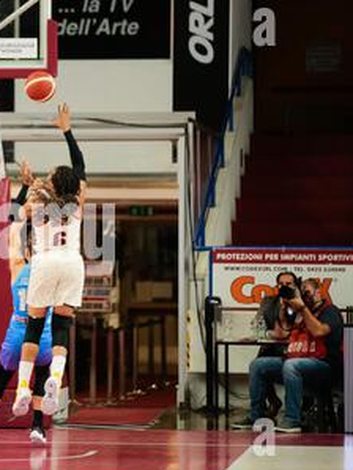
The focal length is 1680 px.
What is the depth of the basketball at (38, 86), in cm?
1460.9
